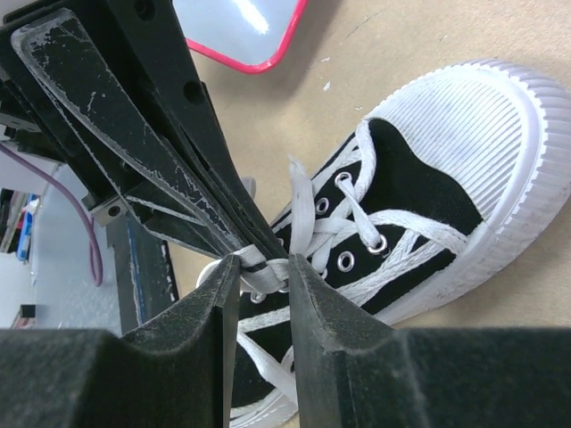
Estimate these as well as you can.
Operator: Of pixel (314, 226) and pixel (256, 238), which is a longer way from the camera?
(1) pixel (256, 238) (2) pixel (314, 226)
Robot: 2
Operator: Depth estimate for pixel (54, 48), please.
(1) 240 millimeters (2) 121 millimeters
Robot: 2
Operator: At what distance from the camera does pixel (563, 209) appear?
(1) 73 millimeters (2) 155 millimeters
Robot: 2
Operator: What's the distance from my viewpoint to pixel (471, 146)?
(1) 242 millimeters (2) 143 millimeters (3) 84 millimeters
Robot: 2
Operator: how far away is pixel (54, 48) from pixel (423, 110)
(1) 304 millimeters (2) 204 millimeters (3) 137 millimeters
Robot: 3
Operator: Measure how far pixel (555, 239) and pixel (256, 238) are from each other.
(1) 117 millimeters (2) 174 millimeters (3) 53 millimeters (4) 79 millimeters
Robot: 1
